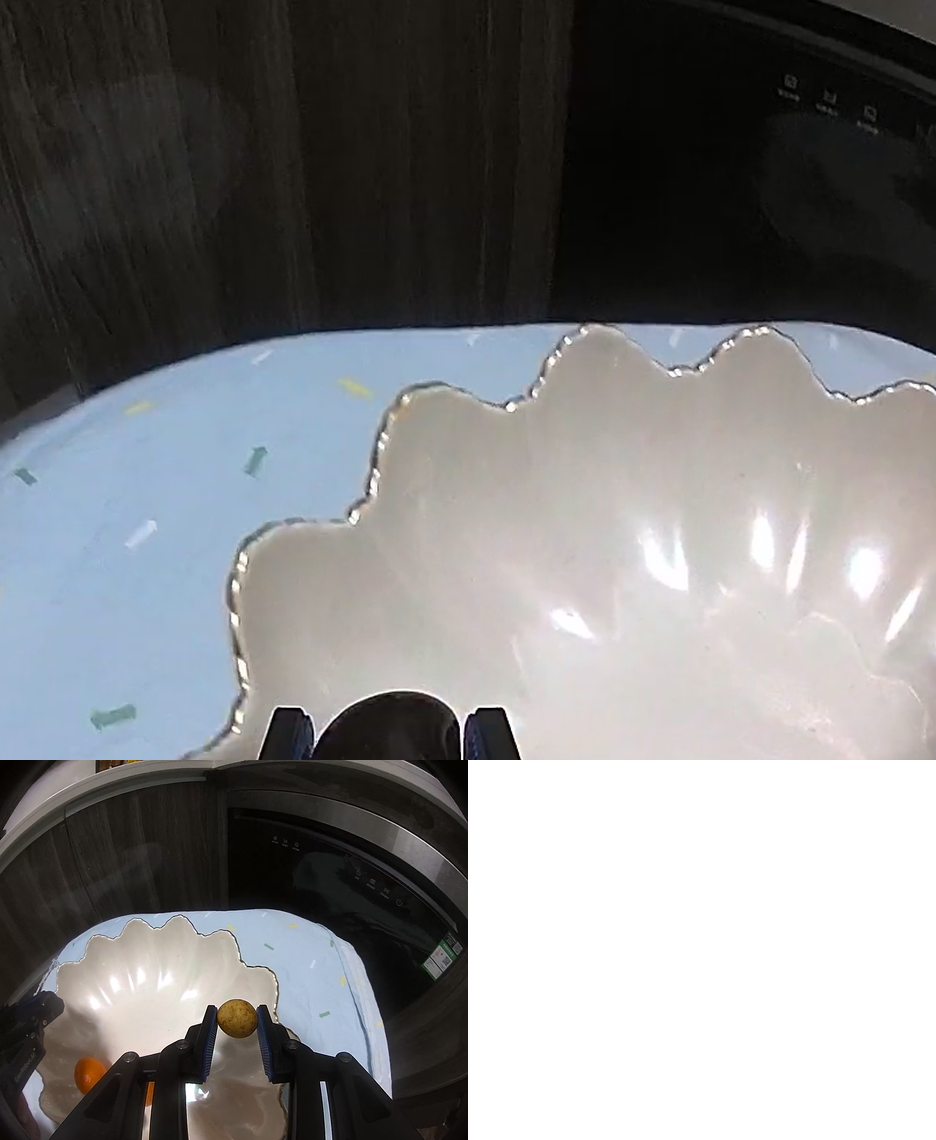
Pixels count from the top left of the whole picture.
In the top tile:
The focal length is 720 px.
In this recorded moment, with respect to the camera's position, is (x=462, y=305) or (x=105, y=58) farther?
(x=462, y=305)

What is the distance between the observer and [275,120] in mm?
411

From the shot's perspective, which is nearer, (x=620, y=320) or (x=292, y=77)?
(x=292, y=77)

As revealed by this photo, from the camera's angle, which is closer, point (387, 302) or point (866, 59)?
point (866, 59)

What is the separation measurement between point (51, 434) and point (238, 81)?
0.230 metres

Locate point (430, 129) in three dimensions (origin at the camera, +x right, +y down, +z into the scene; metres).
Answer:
(-0.023, -0.190, 0.512)

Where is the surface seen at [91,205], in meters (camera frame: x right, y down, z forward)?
(-0.197, -0.105, 0.341)

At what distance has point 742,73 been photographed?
43.1 cm

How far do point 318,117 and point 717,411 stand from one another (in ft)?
1.071

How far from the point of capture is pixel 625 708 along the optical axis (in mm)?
186

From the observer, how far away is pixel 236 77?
0.375 m

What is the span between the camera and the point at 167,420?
0.921ft

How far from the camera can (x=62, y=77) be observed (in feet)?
0.969

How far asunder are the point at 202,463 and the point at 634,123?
0.410m

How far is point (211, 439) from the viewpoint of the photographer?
10.74 inches

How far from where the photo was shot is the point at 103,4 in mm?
293

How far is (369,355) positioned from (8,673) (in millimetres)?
201

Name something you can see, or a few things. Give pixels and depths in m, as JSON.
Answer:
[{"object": "light blue cloth", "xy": [117, 572], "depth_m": 0.216}, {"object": "white scalloped bowl", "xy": [686, 456], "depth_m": 0.218}]
